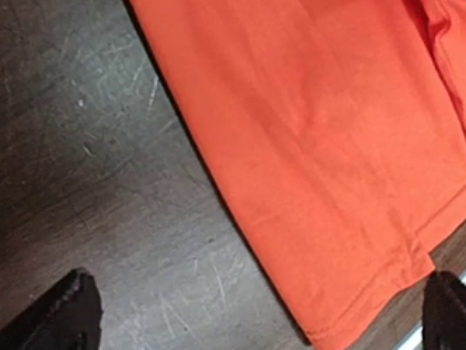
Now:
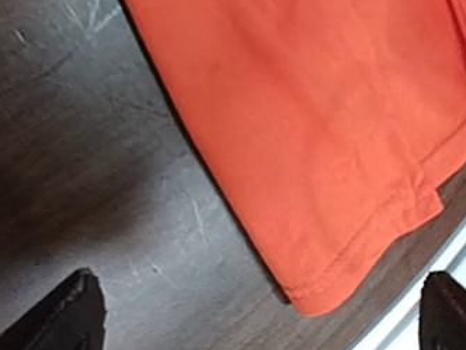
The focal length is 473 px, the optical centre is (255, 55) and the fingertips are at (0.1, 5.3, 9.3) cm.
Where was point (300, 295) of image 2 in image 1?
[319, 337]
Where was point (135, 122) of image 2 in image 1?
[175, 217]
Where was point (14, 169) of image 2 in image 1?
[81, 249]
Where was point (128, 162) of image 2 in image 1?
[169, 246]
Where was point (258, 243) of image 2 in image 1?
[286, 298]
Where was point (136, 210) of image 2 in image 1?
[174, 282]
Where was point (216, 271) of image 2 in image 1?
[233, 332]
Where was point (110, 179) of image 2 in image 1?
[154, 259]
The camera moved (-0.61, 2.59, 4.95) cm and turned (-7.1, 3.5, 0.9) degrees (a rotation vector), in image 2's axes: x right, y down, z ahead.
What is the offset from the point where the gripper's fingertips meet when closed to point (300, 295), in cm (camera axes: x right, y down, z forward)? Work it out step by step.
Match in image 1: (319, 337)
Lens distortion: too large to triangulate
Estimated depth ≈ 18.4 cm
Right of the camera ≈ 1.9 cm
Down from the camera ≈ 10.2 cm
From the fingertips = (right, down, depth) − fingertips = (1.9, 10.2, 18.4) − (0.1, 5.3, 9.3) = (1.8, 4.9, 9.1) cm
Would closing now pinch that exact spot? no
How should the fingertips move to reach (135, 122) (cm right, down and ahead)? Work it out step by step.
Match in image 1: (175, 217)
Lens distortion: too large to triangulate
Estimated depth ≈ 16.9 cm
Right of the camera ≈ -4.4 cm
Down from the camera ≈ 2.5 cm
From the fingertips = (right, down, depth) − fingertips = (-4.4, 2.5, 16.9) − (0.1, 5.3, 9.3) = (-4.5, -2.8, 7.6) cm
Would closing now pinch that exact spot? no
